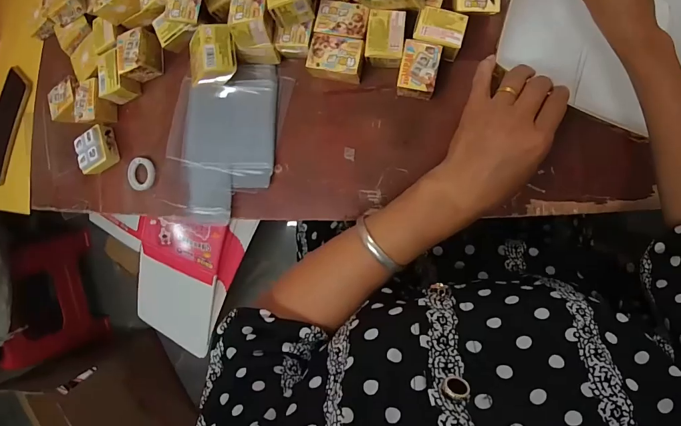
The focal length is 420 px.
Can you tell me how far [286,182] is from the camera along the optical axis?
427mm

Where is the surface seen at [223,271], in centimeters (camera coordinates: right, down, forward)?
(-27.6, 13.7, 93.6)

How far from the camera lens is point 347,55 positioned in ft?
1.191

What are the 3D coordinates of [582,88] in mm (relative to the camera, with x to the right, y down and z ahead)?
(250, -130, 367)

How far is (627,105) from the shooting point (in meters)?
0.367

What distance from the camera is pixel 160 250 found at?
912 mm

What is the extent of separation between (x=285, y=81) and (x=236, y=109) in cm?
6.0

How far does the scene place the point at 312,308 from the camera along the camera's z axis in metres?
0.353

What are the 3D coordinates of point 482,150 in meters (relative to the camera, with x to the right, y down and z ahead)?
(0.114, -0.050, 0.317)

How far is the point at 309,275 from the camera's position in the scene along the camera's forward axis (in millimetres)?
360

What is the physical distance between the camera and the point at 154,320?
998 millimetres

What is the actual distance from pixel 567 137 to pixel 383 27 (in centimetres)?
22.5

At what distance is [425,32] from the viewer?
0.349m

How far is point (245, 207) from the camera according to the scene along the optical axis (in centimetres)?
43.4
